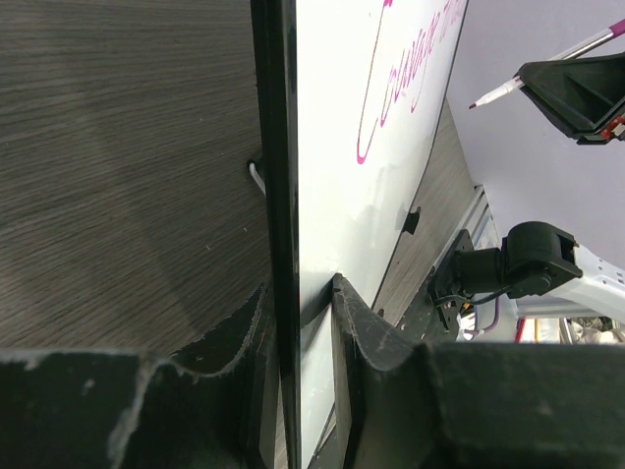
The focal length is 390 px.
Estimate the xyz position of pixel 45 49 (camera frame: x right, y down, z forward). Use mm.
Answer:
(-130, -90, 187)

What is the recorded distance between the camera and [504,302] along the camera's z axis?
2.348 ft

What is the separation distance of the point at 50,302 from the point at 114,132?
0.093m

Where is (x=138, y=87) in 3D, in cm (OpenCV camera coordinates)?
(-10.1, -8.5, 22.2)

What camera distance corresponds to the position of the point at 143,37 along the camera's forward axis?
231 millimetres

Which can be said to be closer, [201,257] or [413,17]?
[413,17]

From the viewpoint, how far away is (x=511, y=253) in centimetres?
49.0

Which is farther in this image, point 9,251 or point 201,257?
point 201,257

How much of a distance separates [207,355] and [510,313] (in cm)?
78.1

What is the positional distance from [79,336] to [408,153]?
0.228 m

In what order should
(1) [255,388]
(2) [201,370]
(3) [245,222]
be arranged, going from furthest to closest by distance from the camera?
(3) [245,222] → (1) [255,388] → (2) [201,370]

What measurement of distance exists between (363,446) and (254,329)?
38mm

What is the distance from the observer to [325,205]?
12.1 centimetres

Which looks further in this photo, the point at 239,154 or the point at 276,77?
the point at 239,154

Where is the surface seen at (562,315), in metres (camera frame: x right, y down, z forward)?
(0.489, 0.158, 0.744)

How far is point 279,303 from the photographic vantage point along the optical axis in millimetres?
113

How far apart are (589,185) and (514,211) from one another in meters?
0.131

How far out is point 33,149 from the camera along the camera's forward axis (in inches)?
6.90

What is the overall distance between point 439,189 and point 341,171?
1.665ft

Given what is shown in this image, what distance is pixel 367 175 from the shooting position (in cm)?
16.9

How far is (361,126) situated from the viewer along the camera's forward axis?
138 mm

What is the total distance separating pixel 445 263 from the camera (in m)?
0.537

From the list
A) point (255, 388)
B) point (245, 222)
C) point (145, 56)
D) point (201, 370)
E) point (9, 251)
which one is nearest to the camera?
point (201, 370)
